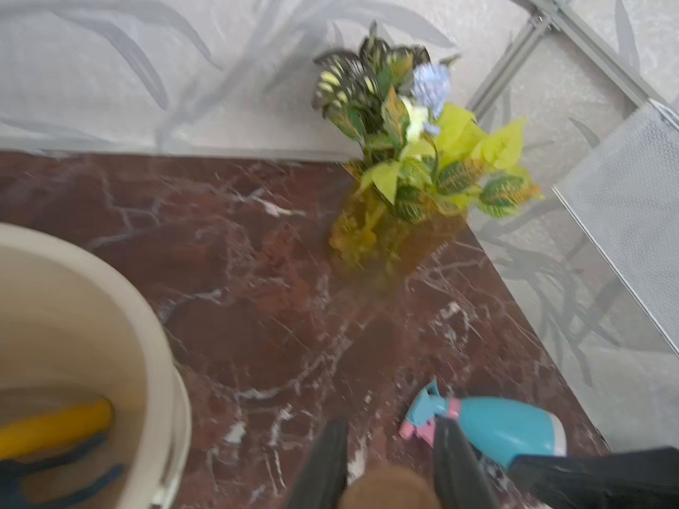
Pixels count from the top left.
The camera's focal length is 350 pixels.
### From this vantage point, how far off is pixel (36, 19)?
40.0cm.

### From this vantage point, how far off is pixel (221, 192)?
53.8cm.

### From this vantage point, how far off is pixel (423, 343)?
53.4cm.

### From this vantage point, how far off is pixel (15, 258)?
23.2cm.

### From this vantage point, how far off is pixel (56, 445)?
30.6cm.

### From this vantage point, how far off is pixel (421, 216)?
39.1cm.

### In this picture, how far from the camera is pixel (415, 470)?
7.3cm.

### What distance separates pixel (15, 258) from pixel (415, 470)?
25.9cm.

